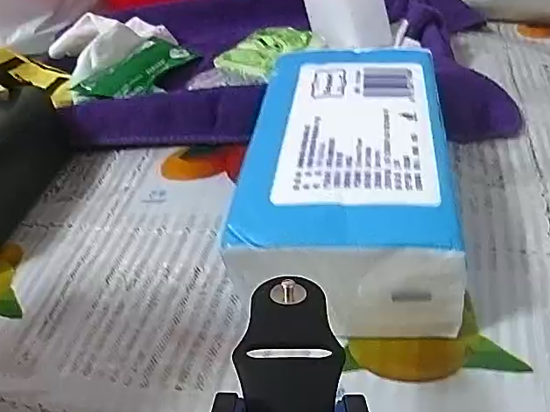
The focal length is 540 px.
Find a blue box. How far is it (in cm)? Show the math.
Location: (344, 193)
Edge pixels: (235, 192), (455, 192)
Span in pixels = 455 - 235 = 220 px
Real span: about 8.6 cm
Distance from the camera = focal length * real span / span in pixels = 540 * 8.6 / 220 = 21.1 cm
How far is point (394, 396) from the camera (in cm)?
20.2
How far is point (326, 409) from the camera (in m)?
0.12
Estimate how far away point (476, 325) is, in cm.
22.0
